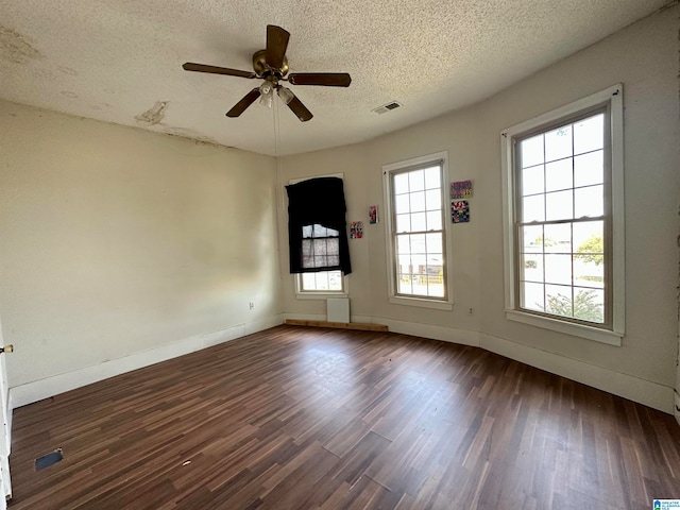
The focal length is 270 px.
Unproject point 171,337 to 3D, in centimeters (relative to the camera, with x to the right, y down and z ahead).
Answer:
(-219, 107, 353)

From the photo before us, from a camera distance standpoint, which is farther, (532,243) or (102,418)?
(532,243)

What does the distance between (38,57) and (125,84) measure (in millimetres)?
529

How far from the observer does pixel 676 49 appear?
189 centimetres

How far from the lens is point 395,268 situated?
4.06 m

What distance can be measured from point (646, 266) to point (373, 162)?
312cm

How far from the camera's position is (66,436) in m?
2.07

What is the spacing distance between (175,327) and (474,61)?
4409mm

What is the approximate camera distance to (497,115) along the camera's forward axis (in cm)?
298

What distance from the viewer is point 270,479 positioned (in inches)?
62.2

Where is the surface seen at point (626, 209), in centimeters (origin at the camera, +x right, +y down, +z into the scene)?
(226, -36, 214)

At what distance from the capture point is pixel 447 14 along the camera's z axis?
1.85 meters

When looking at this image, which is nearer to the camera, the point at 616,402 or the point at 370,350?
the point at 616,402

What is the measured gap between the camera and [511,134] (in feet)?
9.41

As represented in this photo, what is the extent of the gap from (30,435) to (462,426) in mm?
3279

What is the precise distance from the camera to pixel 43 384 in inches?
104

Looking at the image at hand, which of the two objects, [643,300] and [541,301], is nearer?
[643,300]

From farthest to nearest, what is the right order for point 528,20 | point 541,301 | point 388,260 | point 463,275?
1. point 388,260
2. point 463,275
3. point 541,301
4. point 528,20

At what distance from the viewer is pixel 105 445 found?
1943 millimetres

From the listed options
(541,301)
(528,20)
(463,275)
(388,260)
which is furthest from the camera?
(388,260)

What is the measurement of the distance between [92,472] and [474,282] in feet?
12.3

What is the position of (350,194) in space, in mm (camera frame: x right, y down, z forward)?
(161, -959, 4340)

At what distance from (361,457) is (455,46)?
3.07 m
